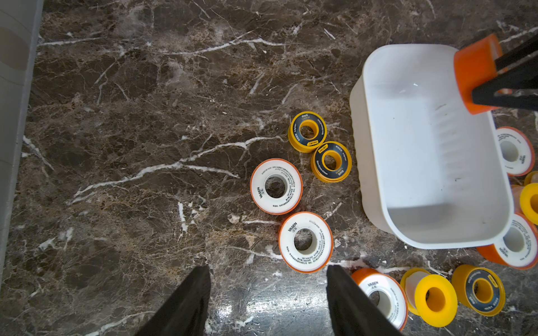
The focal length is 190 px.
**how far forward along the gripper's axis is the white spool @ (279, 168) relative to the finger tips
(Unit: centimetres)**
~16.9 centimetres

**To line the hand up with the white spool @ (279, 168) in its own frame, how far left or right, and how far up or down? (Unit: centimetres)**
right 1.7 centimetres, then down 3.1 centimetres

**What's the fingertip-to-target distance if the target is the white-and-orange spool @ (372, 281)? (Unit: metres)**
~0.217 metres

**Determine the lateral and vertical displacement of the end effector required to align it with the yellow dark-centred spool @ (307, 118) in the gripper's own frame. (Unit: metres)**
right 0.060 metres, then up 0.023 metres

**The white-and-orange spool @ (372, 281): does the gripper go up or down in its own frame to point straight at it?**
down

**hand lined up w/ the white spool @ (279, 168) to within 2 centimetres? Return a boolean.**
false

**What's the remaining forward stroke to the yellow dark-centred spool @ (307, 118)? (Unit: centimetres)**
~22.0 centimetres

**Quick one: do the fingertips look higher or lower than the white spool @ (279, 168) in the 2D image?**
lower

